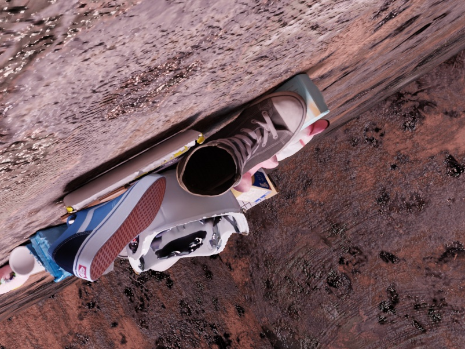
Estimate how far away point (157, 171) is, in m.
0.899
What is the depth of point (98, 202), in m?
0.913
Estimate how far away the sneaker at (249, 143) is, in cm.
80.7
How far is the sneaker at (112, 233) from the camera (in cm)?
80.1
